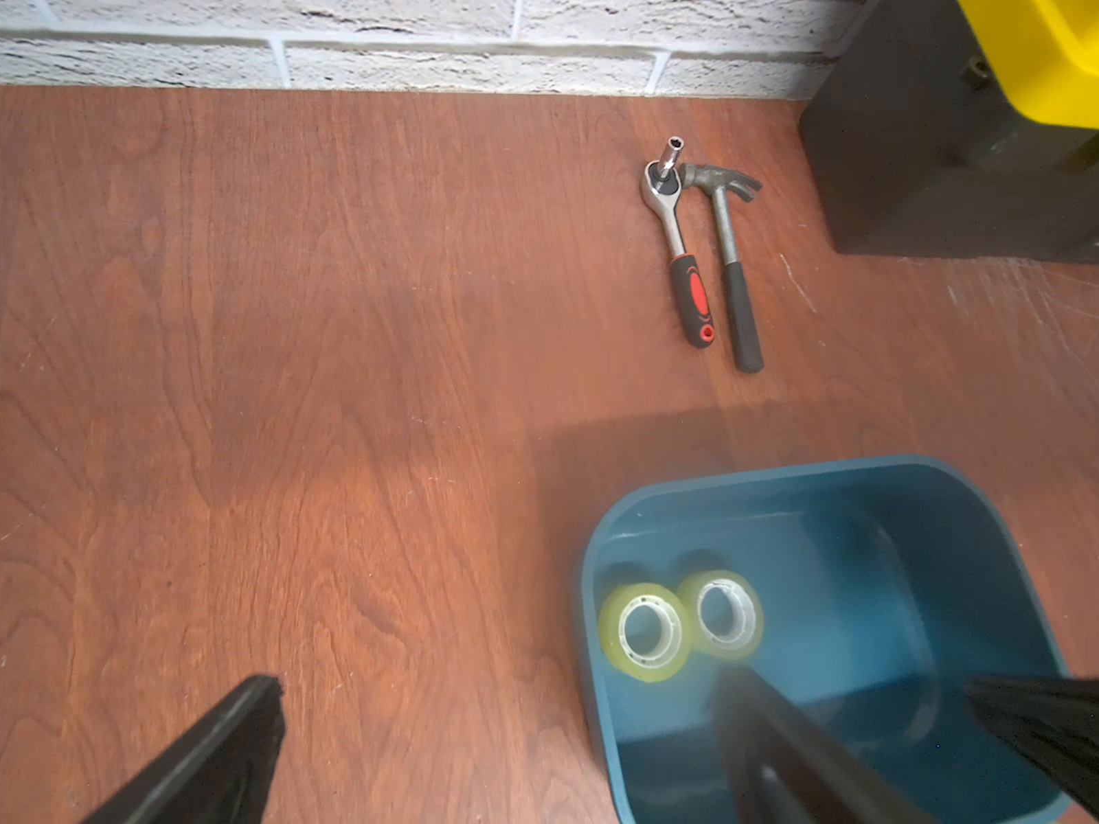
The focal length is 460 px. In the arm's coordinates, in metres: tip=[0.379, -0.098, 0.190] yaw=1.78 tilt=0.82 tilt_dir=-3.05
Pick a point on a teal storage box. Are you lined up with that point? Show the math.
Teal storage box: at (871, 547)
Spot straight below the gripper: (463, 629)
Error right in the picture ≈ 0.268 m
Error up in the picture ≈ 0.044 m
Picture right, in the arm's axes = (cos(yaw), sin(yaw)) = (cos(1.78), sin(1.78)) = (-0.208, 0.978)
Picture up, in the arm's axes = (-sin(yaw), cos(yaw)) = (-0.978, -0.208)
Move = error right × picture right + error up × picture up = 0.268 × (-0.208, 0.978) + 0.044 × (-0.978, -0.208) = (-0.099, 0.253) m
Goal = tip + move = (0.379, -0.098) + (-0.099, 0.253) = (0.280, 0.155) m
Distance to move = √((-0.099)² + 0.253²) = 0.272 m
Lined up (within 0.02 m)? 0.272 ≥ 0.02, so no
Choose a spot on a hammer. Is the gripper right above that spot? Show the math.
Hammer: at (711, 178)
Spot straight below the gripper: (463, 629)
Error right in the picture ≈ 0.190 m
Error up in the picture ≈ 0.312 m
Picture right, in the arm's axes = (cos(yaw), sin(yaw)) = (cos(1.78), sin(1.78)) = (-0.208, 0.978)
Picture up, in the arm's axes = (-sin(yaw), cos(yaw)) = (-0.978, -0.208)
Move = error right × picture right + error up × picture up = 0.190 × (-0.208, 0.978) + 0.312 × (-0.978, -0.208) = (-0.345, 0.121) m
Goal = tip + move = (0.379, -0.098) + (-0.345, 0.121) = (0.034, 0.023) m
Distance to move = √((-0.345)² + 0.121²) = 0.366 m
Lined up (within 0.02 m)? 0.366 ≥ 0.02, so no
